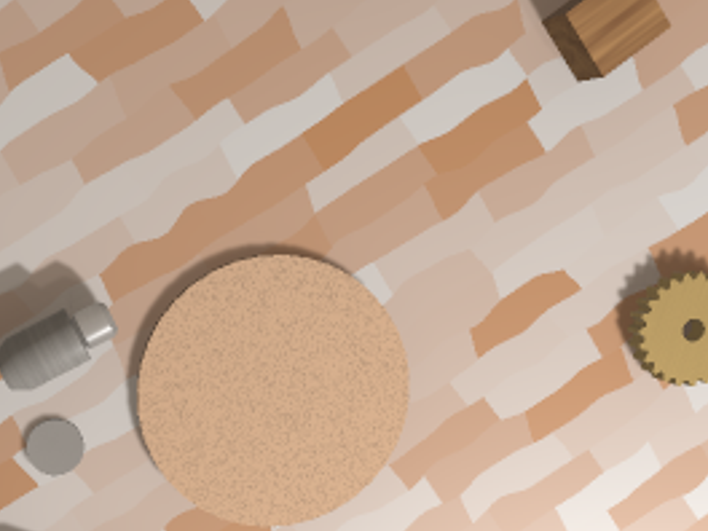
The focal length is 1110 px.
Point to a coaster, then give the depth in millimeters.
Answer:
(272, 390), 416 millimeters

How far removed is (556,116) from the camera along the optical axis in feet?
1.450

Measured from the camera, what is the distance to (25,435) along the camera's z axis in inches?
15.57

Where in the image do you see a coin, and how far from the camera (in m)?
(54, 446), 0.397 m

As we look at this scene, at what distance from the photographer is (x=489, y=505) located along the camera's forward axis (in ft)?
1.472

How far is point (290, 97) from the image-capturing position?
0.413 m

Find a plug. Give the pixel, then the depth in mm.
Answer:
(52, 347), 376 mm

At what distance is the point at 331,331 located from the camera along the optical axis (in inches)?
16.56

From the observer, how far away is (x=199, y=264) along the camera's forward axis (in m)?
0.409
